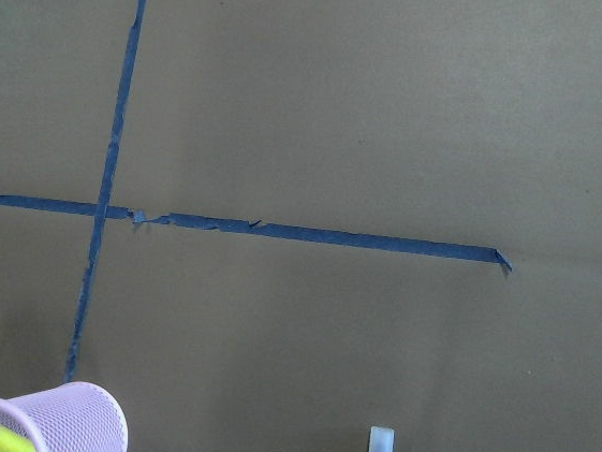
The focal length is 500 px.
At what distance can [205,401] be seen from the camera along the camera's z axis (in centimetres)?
36.6

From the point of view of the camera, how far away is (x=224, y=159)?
1.296 feet

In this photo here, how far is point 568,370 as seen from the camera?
1.082 feet

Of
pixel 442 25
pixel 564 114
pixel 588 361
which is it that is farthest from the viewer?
pixel 442 25

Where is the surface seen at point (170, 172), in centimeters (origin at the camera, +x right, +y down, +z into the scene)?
(-10.6, -4.3, 40.1)

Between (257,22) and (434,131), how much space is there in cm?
17.2

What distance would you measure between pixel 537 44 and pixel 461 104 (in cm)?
7.1

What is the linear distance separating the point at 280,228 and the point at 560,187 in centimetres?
20.2

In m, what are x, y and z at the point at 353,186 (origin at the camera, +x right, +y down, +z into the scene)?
(0.040, -0.030, 0.375)

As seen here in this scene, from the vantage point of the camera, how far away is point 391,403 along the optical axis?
0.344 meters

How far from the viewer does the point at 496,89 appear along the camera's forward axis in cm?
36.9

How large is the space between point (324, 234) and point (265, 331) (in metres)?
0.084

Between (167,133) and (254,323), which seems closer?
(254,323)

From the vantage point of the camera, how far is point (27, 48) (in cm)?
44.4

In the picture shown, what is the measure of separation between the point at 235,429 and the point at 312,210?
0.170 metres

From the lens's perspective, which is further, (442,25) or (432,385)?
(442,25)

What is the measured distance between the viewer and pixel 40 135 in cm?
42.7

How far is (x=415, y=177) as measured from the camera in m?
0.368

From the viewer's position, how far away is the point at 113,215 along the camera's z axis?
403 mm

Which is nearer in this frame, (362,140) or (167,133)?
(362,140)

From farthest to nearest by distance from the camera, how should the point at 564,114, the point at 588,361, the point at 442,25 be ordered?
1. the point at 442,25
2. the point at 564,114
3. the point at 588,361

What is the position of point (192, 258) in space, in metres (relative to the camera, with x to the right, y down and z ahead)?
(-0.084, 0.025, 0.386)

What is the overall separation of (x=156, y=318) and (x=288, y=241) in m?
0.119
